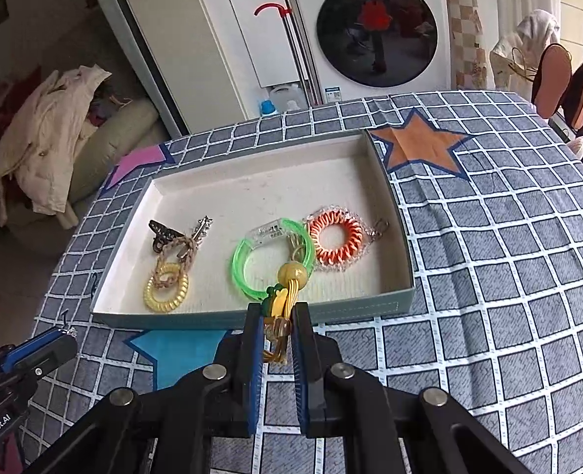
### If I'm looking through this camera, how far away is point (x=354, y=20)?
roughly 95.4 cm

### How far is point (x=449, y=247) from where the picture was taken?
roughly 24.1 cm

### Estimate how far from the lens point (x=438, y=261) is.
roughly 23.9 cm

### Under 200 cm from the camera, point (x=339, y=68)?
yep

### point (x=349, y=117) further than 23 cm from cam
yep

